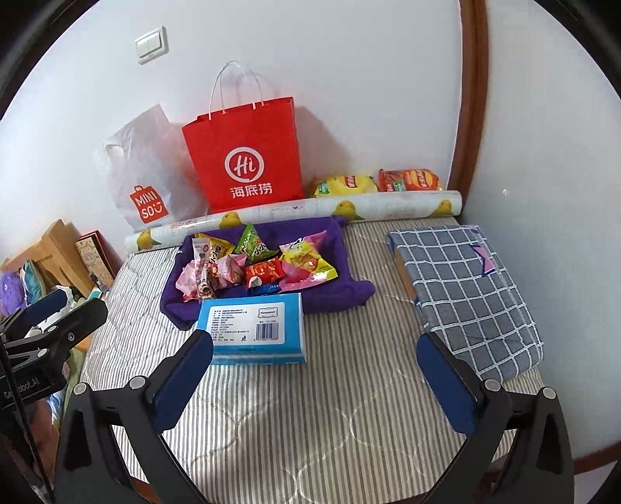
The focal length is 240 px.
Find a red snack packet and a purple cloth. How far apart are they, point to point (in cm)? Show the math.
Red snack packet: at (262, 273), depth ≈ 39.2 cm
Purple cloth: at (339, 294), depth ≈ 36.3 cm
Offset across the image ≈ 13.0 cm
Depth offset = 39.2 - 36.3 = 2.9 cm
Distance = √(offset across the image² + depth offset²) = √(13.0² + 2.9²) = 13.3 cm
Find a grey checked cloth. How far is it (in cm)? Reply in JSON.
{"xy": [469, 300], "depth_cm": 34.2}
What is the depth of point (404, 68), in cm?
40.4
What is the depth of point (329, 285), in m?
0.400
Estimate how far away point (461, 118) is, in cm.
48.4
